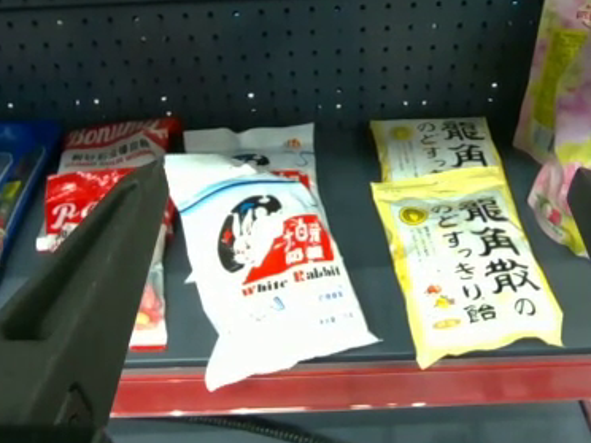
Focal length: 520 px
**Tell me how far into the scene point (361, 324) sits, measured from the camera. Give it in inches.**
Point (361, 324) sits about 16.3 in away.

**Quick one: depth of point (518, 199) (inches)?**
Looks like 19.8 in.

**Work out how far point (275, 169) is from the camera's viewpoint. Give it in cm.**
Looks like 51.9 cm.

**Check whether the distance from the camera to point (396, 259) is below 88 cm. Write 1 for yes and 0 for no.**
1

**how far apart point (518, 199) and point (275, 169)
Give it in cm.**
Close to 24.3 cm.

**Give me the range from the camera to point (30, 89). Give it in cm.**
Approximately 56.0 cm.

